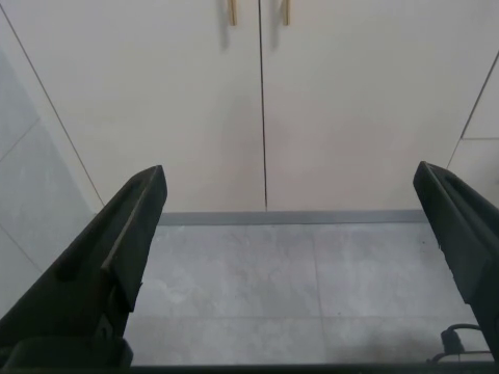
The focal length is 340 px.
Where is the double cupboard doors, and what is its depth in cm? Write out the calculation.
Location: (352, 94)
Edge pixels: (54, 105), (472, 105)
Span in the image = 472 − 54 = 418 px
True span ≈ 81.0 cm
Depth = focal length × true span ÷ span in the image = 340 × 81.0 ÷ 418 = 65.9 cm
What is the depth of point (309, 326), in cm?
79.2
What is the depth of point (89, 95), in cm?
63.3
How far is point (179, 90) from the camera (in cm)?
63.3
